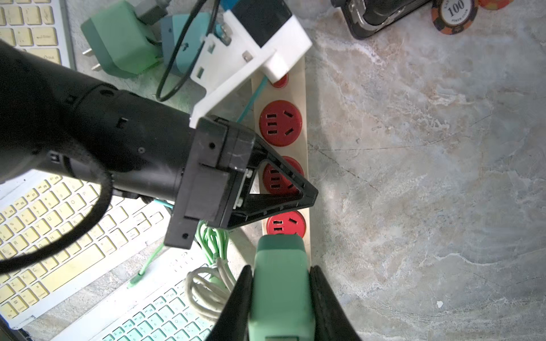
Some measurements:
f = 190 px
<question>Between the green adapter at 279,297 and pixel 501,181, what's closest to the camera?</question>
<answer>the green adapter at 279,297</answer>
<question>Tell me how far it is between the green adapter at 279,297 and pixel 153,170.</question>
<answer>0.088 m</answer>
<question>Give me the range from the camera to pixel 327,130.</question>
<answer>0.196 m</answer>
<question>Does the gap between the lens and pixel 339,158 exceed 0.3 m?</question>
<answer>no</answer>
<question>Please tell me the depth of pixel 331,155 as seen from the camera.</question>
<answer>0.200 m</answer>
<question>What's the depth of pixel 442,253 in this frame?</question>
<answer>0.217 m</answer>
